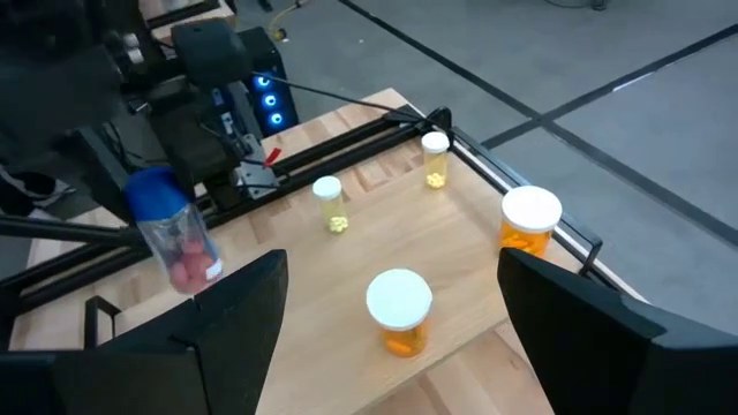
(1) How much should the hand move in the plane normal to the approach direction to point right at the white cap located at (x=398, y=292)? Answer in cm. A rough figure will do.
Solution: Right 1 cm; down 9 cm
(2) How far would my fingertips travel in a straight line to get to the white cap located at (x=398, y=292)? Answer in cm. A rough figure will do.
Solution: Approximately 16 cm
